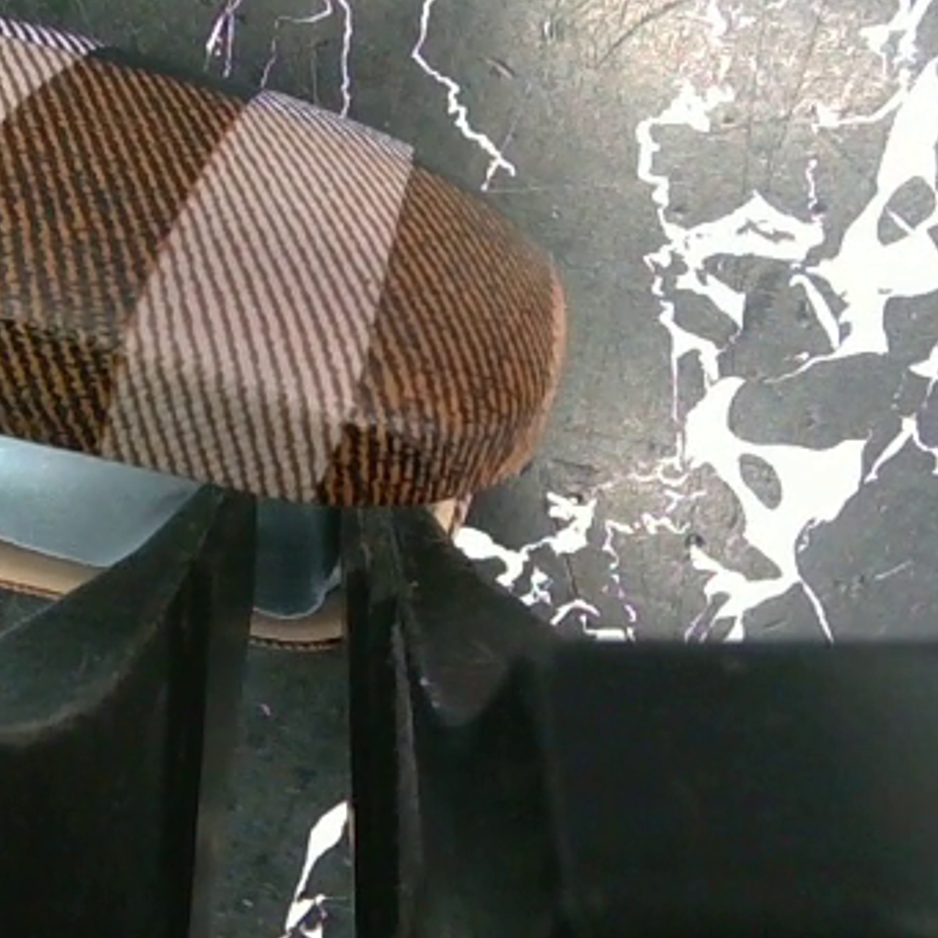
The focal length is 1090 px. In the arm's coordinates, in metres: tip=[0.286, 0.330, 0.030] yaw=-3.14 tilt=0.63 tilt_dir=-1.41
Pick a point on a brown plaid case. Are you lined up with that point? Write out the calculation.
Brown plaid case: at (4, 226)
Going straight down, the gripper lands at: (311, 449)
Gap right in the picture ≈ -0.019 m
Gap up in the picture ≈ 0.042 m
Picture right, in the arm's axes = (cos(yaw), sin(yaw)) = (cos(-3.14), sin(-3.14)) = (-1.000, -0.002)
Picture up, in the arm's axes = (-sin(yaw), cos(yaw)) = (0.002, -1.000)
Move = gap right × picture right + gap up × picture up = -0.019 × (-1.000, -0.002) + 0.042 × (0.002, -1.000) = (0.019, -0.042) m
Target = tip + move = (0.286, 0.330) + (0.019, -0.042) = (0.305, 0.288) m
Length of the move = √(0.019² + (-0.042)²) = 0.046 m
Lined up (within 0.02 m)? 0.046 ≥ 0.02, so no
